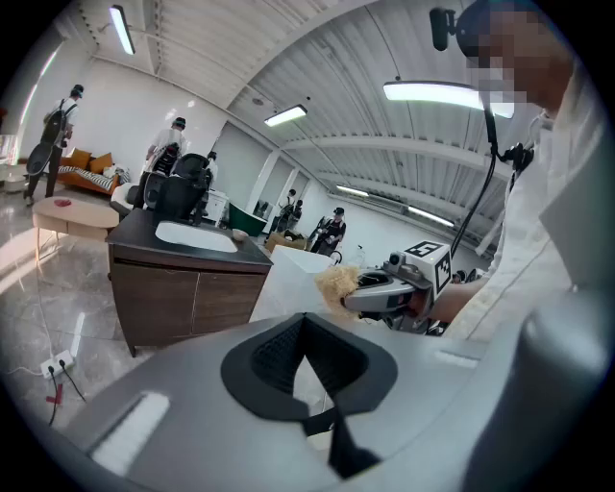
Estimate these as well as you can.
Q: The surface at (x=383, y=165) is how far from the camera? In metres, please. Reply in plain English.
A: Approximately 2.65 meters.
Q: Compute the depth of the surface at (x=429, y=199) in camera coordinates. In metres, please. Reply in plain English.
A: 2.62 meters or so.
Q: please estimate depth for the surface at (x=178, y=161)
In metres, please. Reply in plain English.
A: The camera is 0.66 meters from the surface at (x=178, y=161).
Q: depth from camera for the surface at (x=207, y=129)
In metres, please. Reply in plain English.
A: Its depth is about 2.48 meters.
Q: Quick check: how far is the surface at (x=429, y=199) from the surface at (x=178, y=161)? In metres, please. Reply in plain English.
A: They're about 4.14 meters apart.
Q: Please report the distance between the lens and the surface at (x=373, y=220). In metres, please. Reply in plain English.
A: It's 4.29 meters away.
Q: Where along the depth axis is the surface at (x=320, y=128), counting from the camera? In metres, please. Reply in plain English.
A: 2.44 meters or so.
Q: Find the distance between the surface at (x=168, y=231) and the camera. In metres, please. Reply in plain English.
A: It's about 0.64 meters away.
